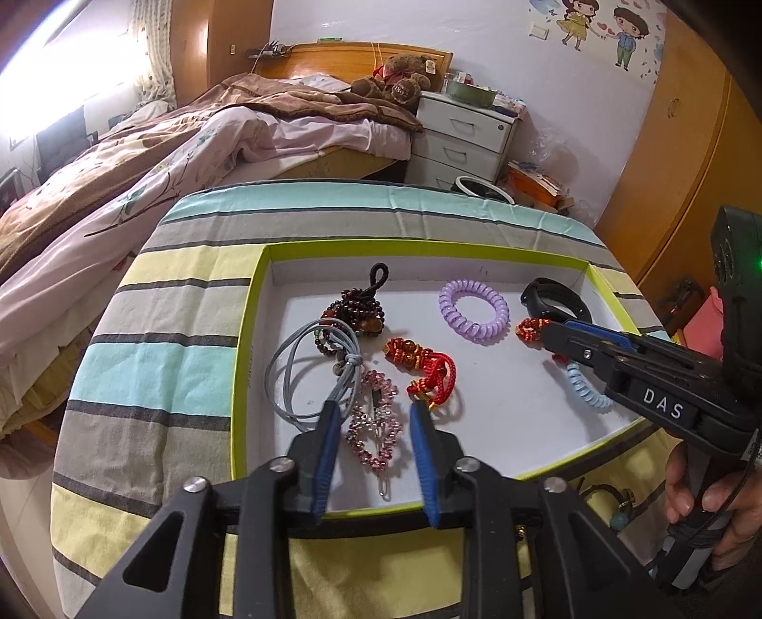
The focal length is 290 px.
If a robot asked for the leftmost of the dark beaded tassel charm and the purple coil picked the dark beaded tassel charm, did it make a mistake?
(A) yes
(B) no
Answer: B
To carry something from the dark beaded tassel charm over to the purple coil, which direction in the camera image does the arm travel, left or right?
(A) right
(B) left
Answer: A
